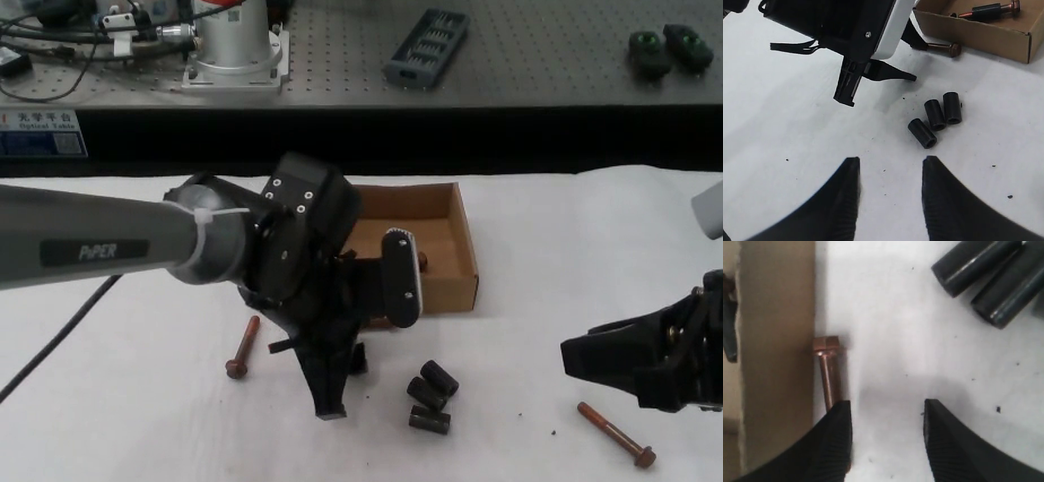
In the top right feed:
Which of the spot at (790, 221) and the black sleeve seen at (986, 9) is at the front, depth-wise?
The spot at (790, 221).

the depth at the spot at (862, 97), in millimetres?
375 millimetres.

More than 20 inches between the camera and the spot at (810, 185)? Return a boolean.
False

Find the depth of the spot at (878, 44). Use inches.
8.0 inches.

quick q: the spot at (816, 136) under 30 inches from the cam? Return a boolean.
True

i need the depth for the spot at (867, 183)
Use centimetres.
31.6 centimetres.

